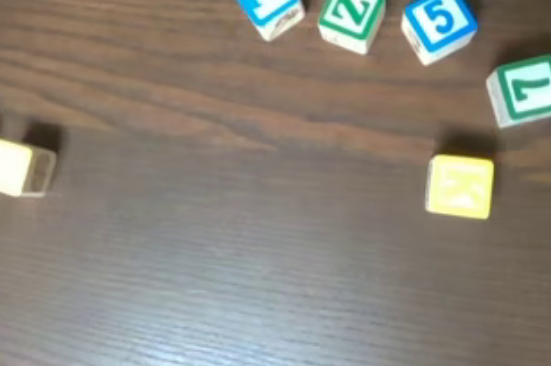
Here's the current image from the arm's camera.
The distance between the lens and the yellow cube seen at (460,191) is 30 centimetres.
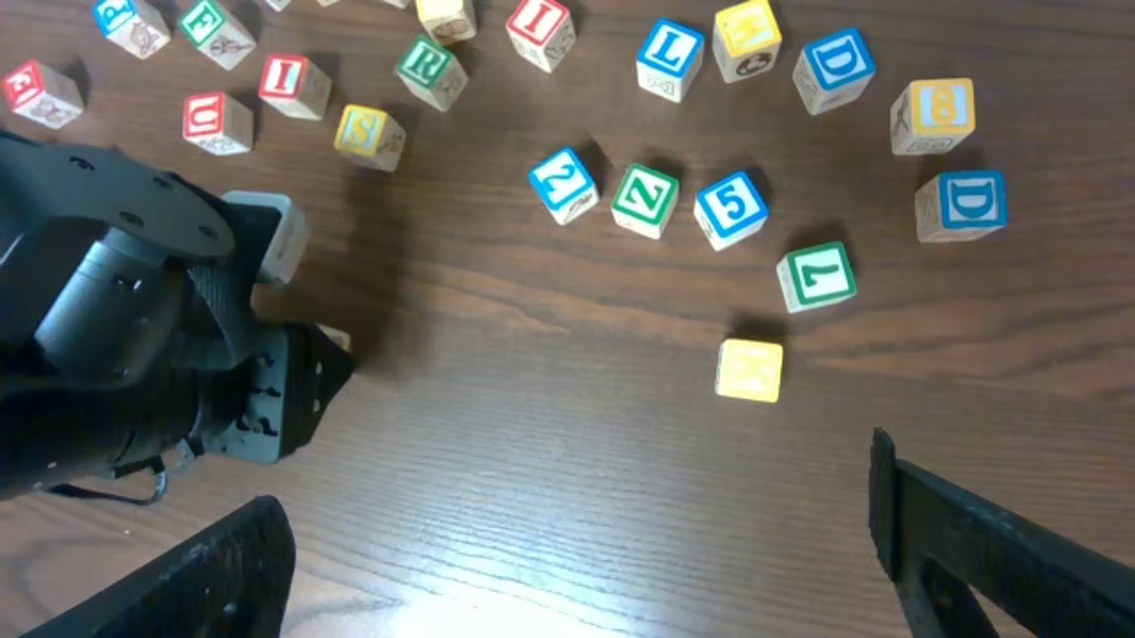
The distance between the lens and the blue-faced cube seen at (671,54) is 33 centimetres.
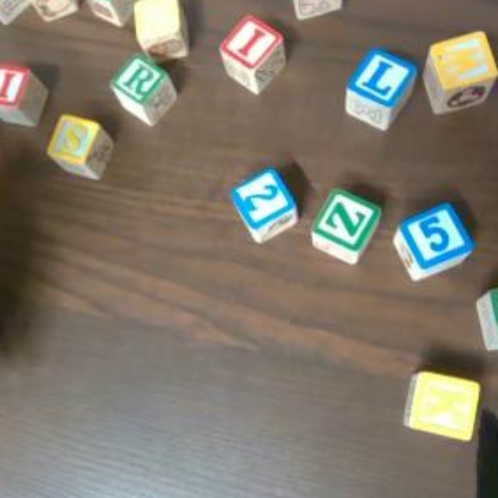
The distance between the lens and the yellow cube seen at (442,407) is 30 centimetres.
